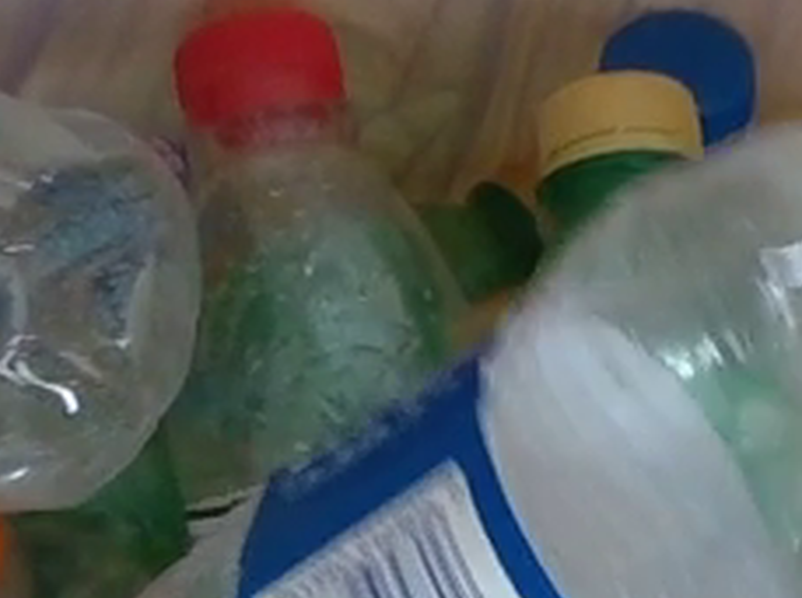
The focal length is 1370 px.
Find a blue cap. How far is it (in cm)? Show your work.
Location: (698, 47)
Opposite edges: (630, 20), (754, 111)
Size in the image = √((754 − 630)² + (111 − 20)²) = 154 px
Real size ≈ 3.2 cm
Depth = focal length × real size ÷ size in the image = 1370 × 3.2 ÷ 154 = 28.5 cm
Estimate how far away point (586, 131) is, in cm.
24.4
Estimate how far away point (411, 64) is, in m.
0.293
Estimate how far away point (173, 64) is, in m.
0.264
